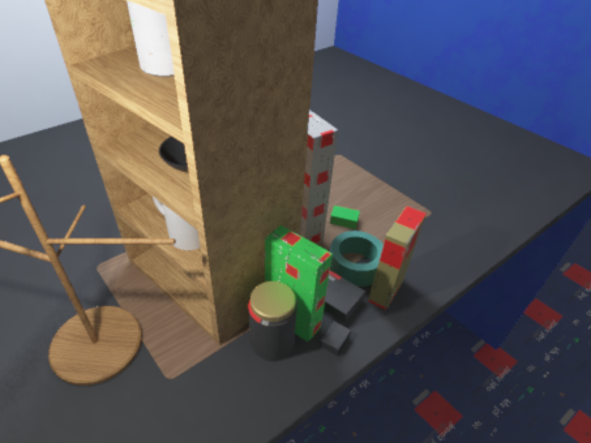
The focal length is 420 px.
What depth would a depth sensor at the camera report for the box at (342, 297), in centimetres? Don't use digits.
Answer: seventy-eight centimetres
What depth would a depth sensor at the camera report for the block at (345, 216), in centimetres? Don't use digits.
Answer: ninety-five centimetres
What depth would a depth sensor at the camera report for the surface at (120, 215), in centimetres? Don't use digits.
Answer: seventy-four centimetres
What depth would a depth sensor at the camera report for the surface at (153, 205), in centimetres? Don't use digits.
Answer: seventy-six centimetres
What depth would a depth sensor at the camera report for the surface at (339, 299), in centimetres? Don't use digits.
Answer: seventy-seven centimetres
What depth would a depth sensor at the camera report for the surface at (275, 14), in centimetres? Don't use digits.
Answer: forty-six centimetres
